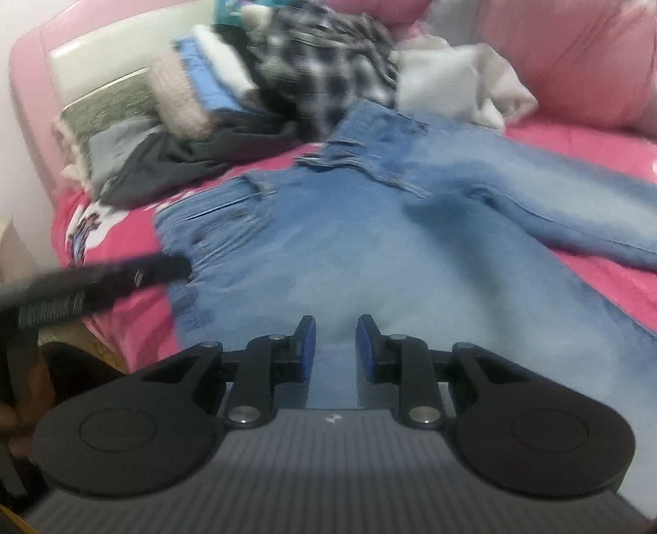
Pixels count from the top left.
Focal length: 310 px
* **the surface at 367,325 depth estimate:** 11.4 centimeters.
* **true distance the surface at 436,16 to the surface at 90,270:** 52.7 centimeters.
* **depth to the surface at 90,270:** 10.9 centimeters.
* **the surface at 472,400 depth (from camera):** 6.4 centimeters.
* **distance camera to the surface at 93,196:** 38.9 centimeters.
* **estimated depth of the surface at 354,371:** 12.2 centimeters.
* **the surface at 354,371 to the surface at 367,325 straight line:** 2.3 centimeters.
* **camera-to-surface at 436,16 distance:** 35.2 centimeters.
